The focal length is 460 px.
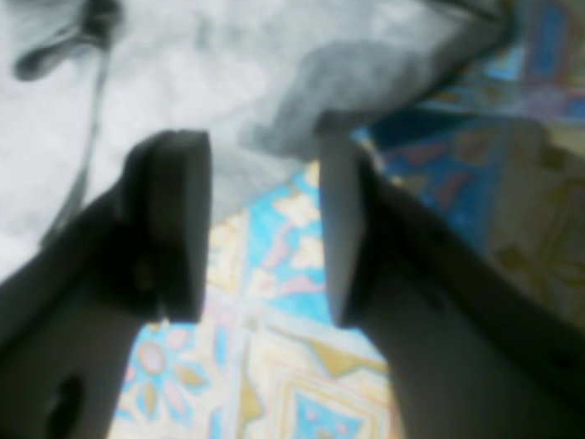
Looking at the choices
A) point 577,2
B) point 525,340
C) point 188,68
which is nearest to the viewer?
point 525,340

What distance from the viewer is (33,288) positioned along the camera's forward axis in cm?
6.7

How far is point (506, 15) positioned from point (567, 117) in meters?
0.038

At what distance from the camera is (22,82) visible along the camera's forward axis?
0.774 feet

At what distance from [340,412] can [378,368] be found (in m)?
0.026

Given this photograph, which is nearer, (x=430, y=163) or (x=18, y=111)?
(x=430, y=163)

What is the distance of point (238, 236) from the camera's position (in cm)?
19.9

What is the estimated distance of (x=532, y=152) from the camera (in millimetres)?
154

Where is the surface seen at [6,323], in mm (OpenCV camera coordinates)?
(-39, 14, 59)

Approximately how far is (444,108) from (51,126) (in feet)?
0.642

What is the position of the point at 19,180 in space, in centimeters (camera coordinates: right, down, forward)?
(-15.6, -2.2, 24.6)

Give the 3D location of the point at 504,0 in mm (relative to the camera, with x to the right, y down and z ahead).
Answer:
(69, -72, 150)

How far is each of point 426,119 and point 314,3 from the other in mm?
62

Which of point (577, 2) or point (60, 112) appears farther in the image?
point (60, 112)

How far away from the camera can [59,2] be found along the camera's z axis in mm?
219

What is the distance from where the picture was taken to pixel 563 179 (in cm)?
15.2

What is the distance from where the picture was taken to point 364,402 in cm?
18.8

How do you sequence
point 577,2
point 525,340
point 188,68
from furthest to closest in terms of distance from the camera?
point 188,68 > point 577,2 > point 525,340

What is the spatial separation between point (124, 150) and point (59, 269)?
155mm

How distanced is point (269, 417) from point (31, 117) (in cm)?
19.7

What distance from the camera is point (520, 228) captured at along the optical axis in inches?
6.24

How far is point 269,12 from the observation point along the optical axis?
179mm

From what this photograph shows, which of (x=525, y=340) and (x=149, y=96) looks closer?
(x=525, y=340)
